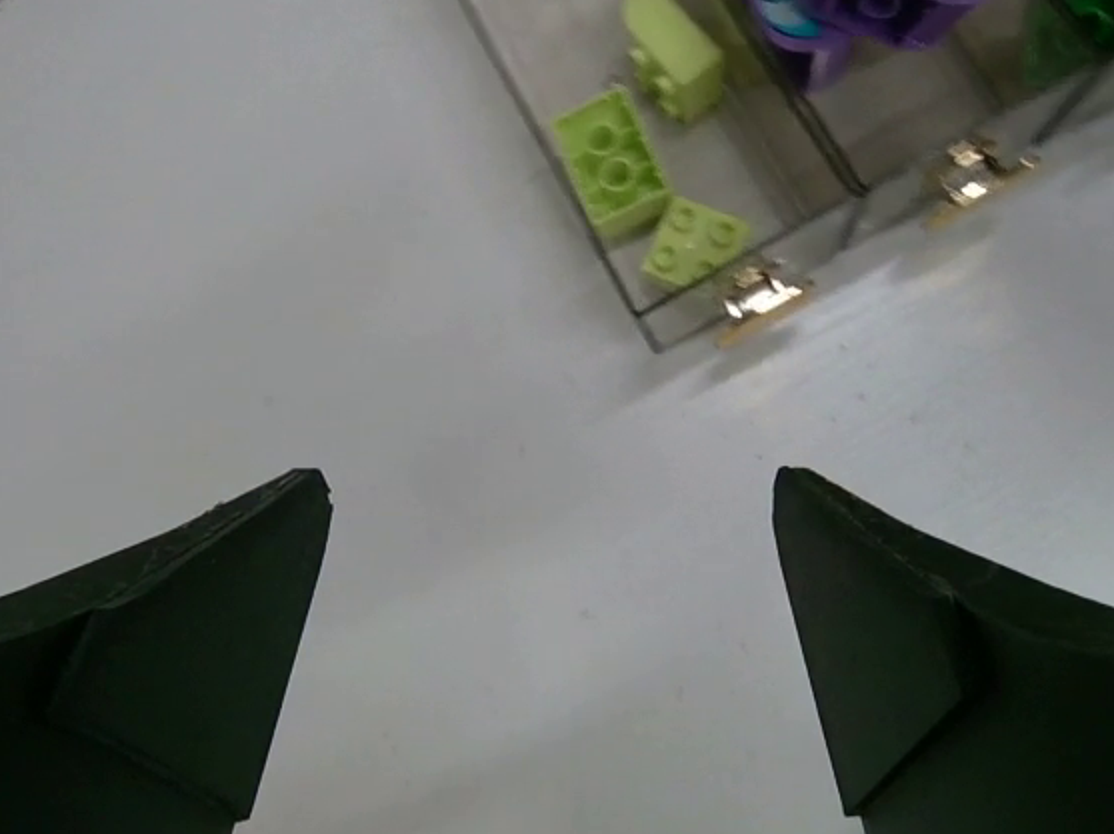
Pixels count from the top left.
Operator: Give the true size of one of the legos along its longest axis.
Robot: 2.1 inches.
Operator: Who is nearer to the camera, the table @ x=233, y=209 or the legos?
Robot: The legos.
Operator: Check whether the width of one of the legos is under 0.7 inches. (Y/N)
Robot: N.
